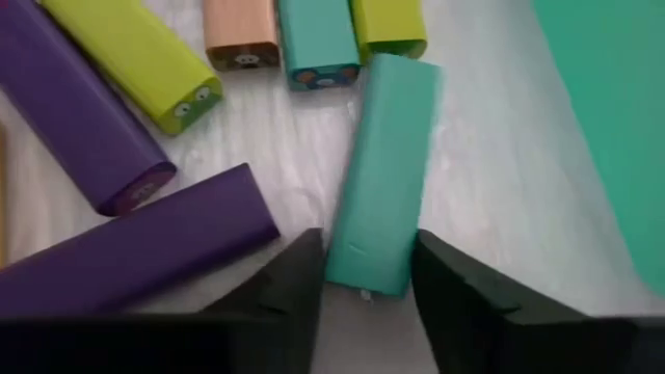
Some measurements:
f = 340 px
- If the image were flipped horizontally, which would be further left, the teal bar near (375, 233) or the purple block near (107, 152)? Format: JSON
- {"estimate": "the teal bar"}
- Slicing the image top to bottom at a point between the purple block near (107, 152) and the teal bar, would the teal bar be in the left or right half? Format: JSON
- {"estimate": "right"}
